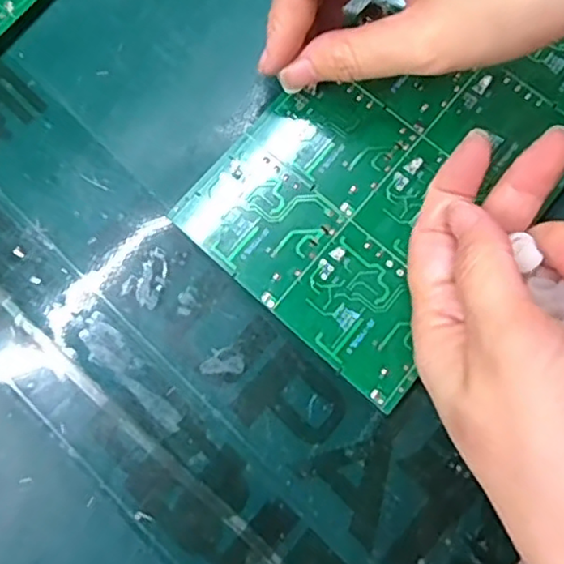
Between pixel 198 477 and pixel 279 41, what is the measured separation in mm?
159

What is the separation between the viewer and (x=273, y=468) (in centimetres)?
24.2

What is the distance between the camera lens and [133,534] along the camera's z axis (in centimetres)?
23.7

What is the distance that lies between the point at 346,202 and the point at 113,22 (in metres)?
0.128

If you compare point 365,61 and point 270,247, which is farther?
point 270,247

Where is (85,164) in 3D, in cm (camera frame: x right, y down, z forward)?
(-8.0, -4.8, 25.0)

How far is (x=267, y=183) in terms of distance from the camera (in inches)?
9.57

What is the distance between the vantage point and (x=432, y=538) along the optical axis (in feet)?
0.790

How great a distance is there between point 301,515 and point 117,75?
0.607 feet

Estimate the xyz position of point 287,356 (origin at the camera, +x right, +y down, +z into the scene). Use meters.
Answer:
(0.002, 0.027, 0.246)

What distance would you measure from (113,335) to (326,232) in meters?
0.090

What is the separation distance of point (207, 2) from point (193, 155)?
0.231ft

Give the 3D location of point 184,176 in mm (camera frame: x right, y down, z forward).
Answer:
(-40, -43, 251)

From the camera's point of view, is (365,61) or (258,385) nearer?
(365,61)

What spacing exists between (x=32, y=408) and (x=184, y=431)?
0.056 meters

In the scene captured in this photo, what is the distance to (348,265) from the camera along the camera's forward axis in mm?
240

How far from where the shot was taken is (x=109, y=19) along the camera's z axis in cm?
25.6

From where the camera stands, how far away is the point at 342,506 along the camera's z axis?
240 mm

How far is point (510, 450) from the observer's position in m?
0.171

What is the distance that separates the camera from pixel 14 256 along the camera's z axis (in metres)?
0.244

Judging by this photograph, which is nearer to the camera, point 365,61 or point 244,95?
point 365,61
